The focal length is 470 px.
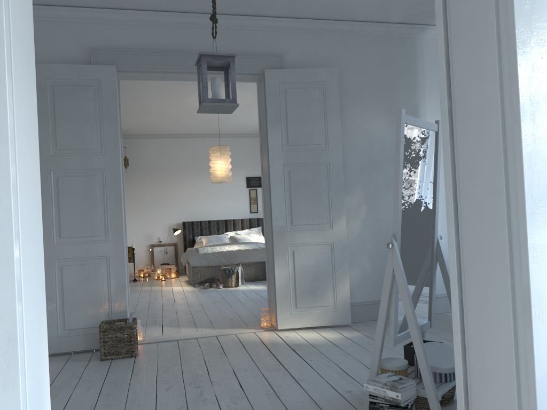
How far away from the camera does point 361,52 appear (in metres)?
4.54

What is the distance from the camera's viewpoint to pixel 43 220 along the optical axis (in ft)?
12.4

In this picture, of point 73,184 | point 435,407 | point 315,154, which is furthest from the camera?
point 315,154

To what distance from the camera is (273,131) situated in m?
4.24

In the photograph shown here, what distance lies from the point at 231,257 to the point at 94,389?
468 centimetres

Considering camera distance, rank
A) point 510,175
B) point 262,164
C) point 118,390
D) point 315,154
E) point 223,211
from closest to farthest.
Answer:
point 510,175 < point 118,390 < point 315,154 < point 262,164 < point 223,211

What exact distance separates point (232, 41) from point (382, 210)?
2.09 meters

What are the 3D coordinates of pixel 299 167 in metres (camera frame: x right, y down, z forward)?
(0.24, -0.41, 4.26)

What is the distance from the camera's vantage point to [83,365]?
348cm

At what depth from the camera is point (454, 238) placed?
162 centimetres

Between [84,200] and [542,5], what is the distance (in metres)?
3.45

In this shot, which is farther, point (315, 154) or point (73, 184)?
point (315, 154)

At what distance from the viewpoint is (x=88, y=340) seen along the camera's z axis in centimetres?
384

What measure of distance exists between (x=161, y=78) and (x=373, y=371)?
10.3ft

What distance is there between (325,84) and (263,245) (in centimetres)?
397

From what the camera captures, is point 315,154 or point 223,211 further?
point 223,211

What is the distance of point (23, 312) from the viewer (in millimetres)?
1070

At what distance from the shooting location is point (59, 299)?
12.5ft

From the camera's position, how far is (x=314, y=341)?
381 centimetres

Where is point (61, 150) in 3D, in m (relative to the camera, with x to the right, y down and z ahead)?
(-1.72, -0.51, 3.83)

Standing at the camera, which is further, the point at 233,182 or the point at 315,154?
the point at 233,182

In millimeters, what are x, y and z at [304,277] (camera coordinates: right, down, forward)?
(280, 570, 4242)

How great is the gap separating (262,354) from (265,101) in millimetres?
2220
